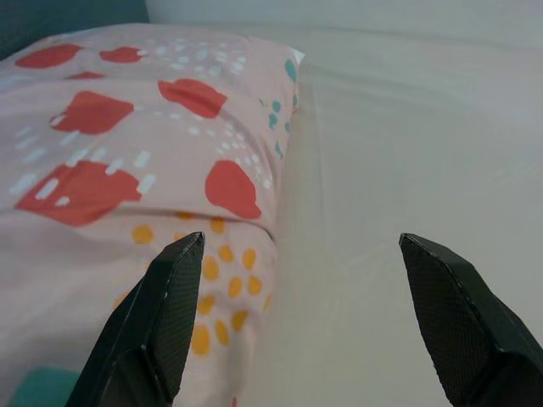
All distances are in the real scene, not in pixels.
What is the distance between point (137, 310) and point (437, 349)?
0.238 feet

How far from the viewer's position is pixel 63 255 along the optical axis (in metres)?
0.174

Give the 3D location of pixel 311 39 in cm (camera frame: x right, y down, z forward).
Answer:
(8.5, -35.5, 75.6)

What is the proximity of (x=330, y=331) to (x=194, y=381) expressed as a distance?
12.1 cm

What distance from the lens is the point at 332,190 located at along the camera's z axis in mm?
381

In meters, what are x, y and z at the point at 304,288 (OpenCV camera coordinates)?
(0.026, 0.071, 0.287)

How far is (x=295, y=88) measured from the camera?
0.518 m

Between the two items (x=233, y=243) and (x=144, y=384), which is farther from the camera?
(x=233, y=243)

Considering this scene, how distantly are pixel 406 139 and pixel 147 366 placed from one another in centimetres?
46.0

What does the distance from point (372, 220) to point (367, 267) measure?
6.1 centimetres

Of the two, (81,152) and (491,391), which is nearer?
(491,391)

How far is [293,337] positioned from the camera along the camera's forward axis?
25.6 centimetres

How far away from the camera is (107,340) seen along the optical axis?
67mm

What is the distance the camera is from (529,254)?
0.323 meters

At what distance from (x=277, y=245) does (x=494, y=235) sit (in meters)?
0.213

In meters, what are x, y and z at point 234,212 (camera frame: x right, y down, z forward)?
(-0.027, 0.007, 0.251)

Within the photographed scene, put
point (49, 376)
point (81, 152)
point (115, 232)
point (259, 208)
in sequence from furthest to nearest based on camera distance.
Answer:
point (259, 208), point (81, 152), point (115, 232), point (49, 376)

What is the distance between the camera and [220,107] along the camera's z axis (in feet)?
1.014

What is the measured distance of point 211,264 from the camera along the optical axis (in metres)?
0.213

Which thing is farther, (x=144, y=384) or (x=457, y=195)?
(x=457, y=195)

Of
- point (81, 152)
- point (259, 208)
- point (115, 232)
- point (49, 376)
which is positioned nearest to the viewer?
point (49, 376)

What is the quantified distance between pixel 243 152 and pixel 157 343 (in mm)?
242

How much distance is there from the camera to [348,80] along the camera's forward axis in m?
0.591
